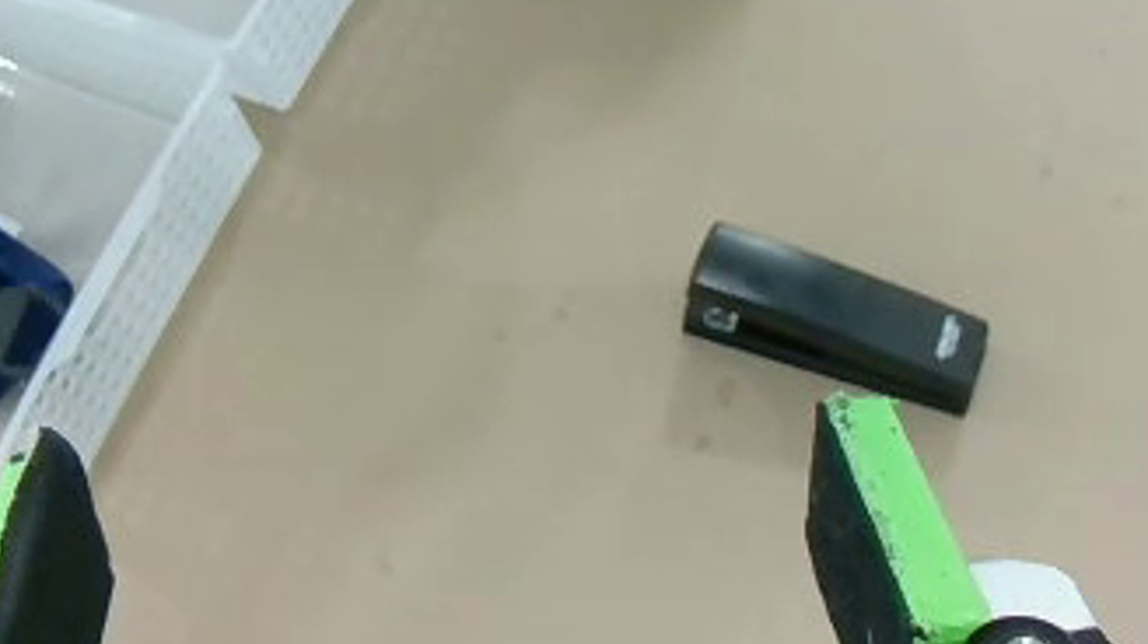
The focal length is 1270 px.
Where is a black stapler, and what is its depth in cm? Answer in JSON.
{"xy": [768, 295], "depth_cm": 45.7}
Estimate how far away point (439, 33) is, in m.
0.61
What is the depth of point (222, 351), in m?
0.55
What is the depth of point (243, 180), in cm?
57.9
